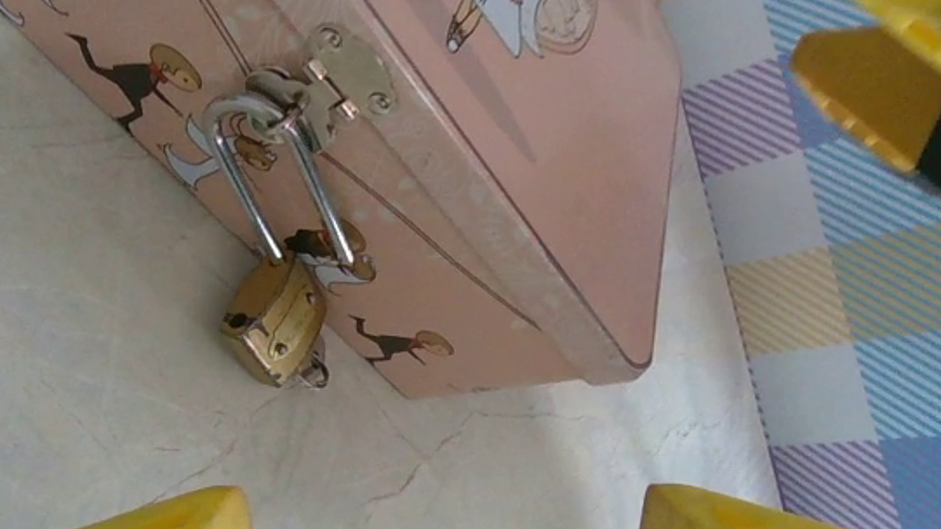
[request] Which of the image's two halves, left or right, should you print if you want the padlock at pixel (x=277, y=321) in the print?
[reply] Left
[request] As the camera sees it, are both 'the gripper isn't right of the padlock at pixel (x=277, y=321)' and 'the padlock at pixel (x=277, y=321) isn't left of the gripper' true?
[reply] No
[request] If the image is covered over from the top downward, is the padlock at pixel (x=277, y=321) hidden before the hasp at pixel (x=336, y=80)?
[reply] No
